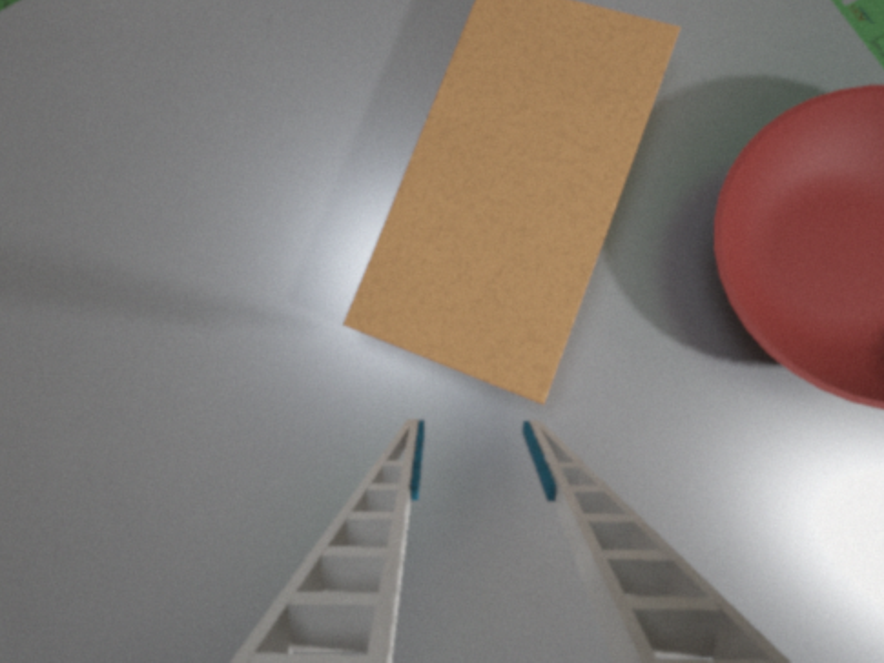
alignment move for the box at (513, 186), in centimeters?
right by 2.2 / up by 8.4
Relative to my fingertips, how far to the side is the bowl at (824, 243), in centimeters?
right by 16.7
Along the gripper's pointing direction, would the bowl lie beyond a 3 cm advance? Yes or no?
Yes
